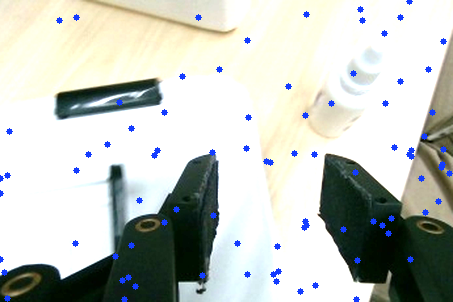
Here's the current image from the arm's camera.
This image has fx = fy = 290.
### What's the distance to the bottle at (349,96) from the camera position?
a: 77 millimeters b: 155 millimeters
b: 155 millimeters

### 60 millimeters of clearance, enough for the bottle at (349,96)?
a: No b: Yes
b: Yes

